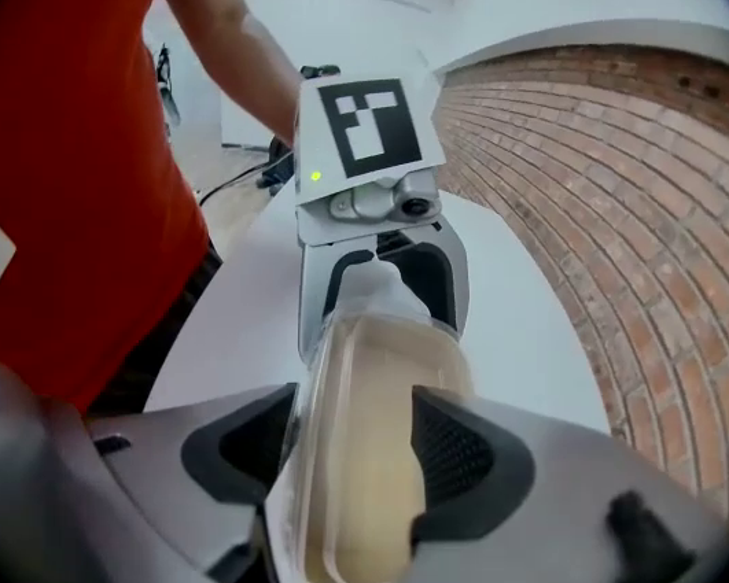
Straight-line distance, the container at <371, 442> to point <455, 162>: 1.681 m.
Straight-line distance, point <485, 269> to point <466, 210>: 0.256 m.
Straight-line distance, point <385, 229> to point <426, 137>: 0.065 m.
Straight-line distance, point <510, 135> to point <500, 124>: 0.152 m.
